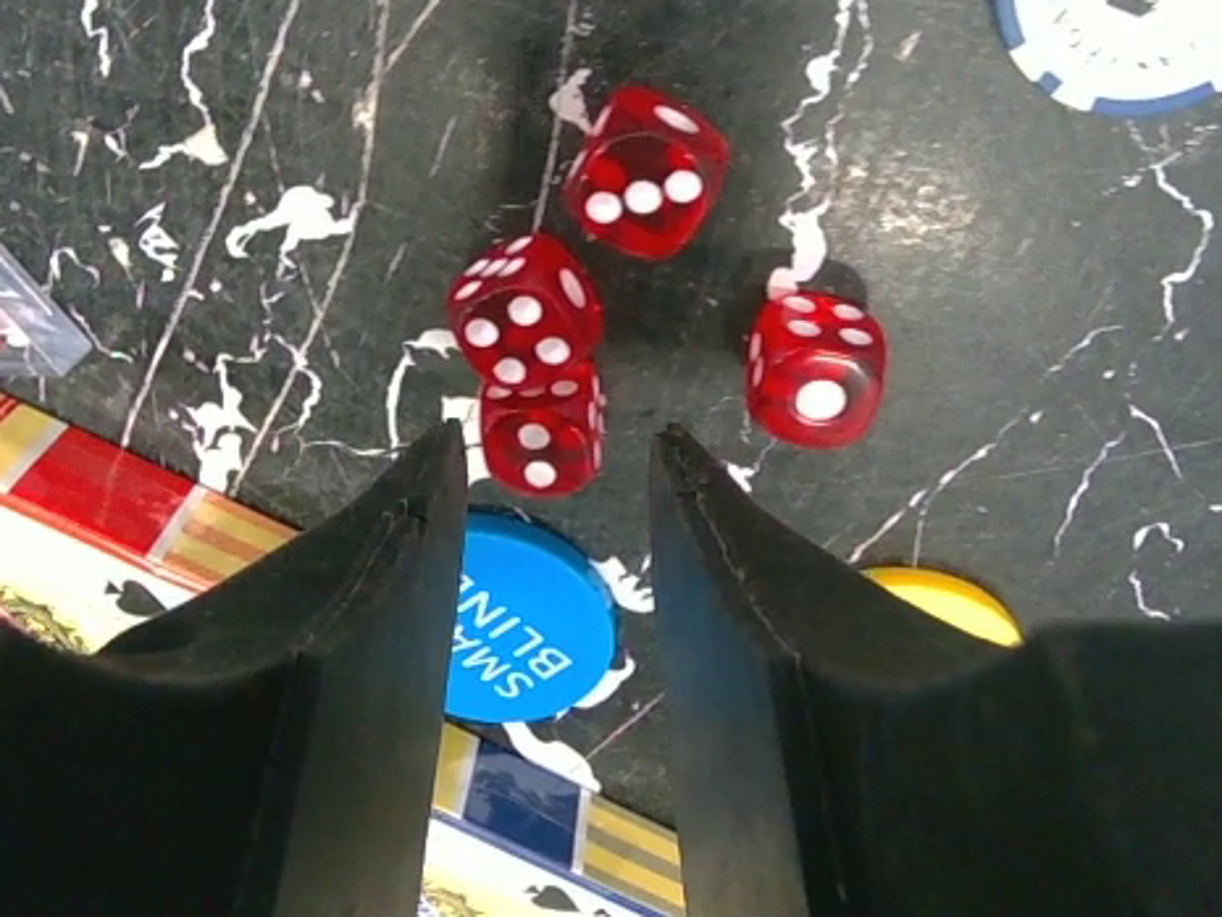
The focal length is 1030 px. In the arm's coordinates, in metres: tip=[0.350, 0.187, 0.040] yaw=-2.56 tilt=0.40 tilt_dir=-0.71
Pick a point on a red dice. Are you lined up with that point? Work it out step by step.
Red dice: pixel (647, 177)
Going straight down, the gripper lands at: (560, 419)
Offset right in the picture ~ 0.012 m
Offset up in the picture ~ 0.040 m
Picture right, in the arm's axes = (cos(yaw), sin(yaw)) = (cos(-2.56), sin(-2.56)) = (-0.836, -0.549)
Picture up, in the arm's axes = (-sin(yaw), cos(yaw)) = (0.549, -0.836)
Move = offset right * picture right + offset up * picture up = 0.012 * (-0.836, -0.549) + 0.040 * (0.549, -0.836) = (0.012, -0.040) m
Goal = tip + move = (0.350, 0.187) + (0.012, -0.040) = (0.362, 0.147) m
Length of the move = sqrt(0.012**2 + (-0.040)**2) = 0.042 m
Lined up (within 0.02 m)? 0.042 >= 0.02, so no
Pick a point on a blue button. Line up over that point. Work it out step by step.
Blue button: pixel (537, 610)
Going straight down, the gripper lands at: (560, 419)
Offset right in the picture ~ -0.005 m
Offset up in the picture ~ -0.052 m
Picture right, in the arm's axes = (cos(yaw), sin(yaw)) = (cos(-2.56), sin(-2.56)) = (-0.836, -0.549)
Picture up, in the arm's axes = (-sin(yaw), cos(yaw)) = (0.549, -0.836)
Move = offset right * picture right + offset up * picture up = -0.005 * (-0.836, -0.549) + (-0.052) * (0.549, -0.836) = (-0.024, 0.046) m
Goal = tip + move = (0.350, 0.187) + (-0.024, 0.046) = (0.326, 0.233) m
Length of the move = sqrt((-0.024)**2 + 0.046**2) = 0.052 m
Lined up to begin with (within 0.02 m)? 0.052 >= 0.02, so no
